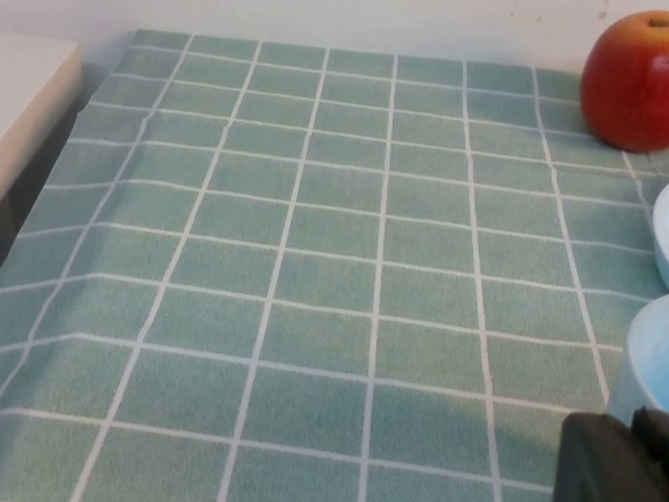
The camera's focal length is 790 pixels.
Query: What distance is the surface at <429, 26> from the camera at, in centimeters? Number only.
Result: 57.5
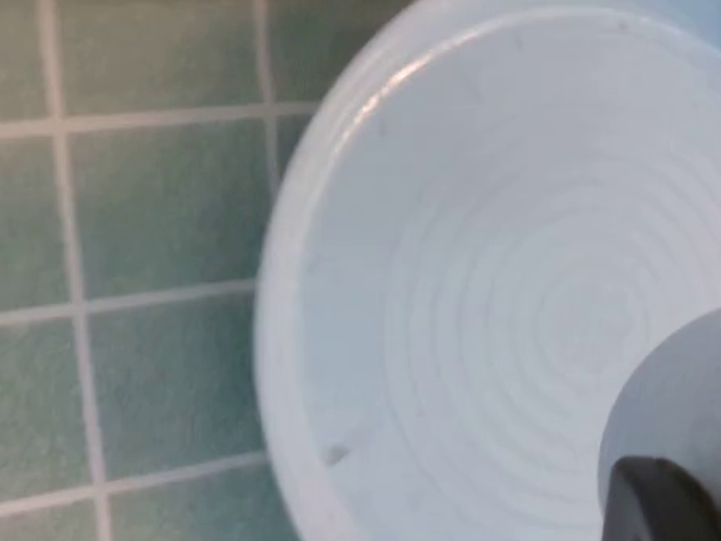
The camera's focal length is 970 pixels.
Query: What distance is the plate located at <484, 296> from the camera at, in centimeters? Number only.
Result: 25.5
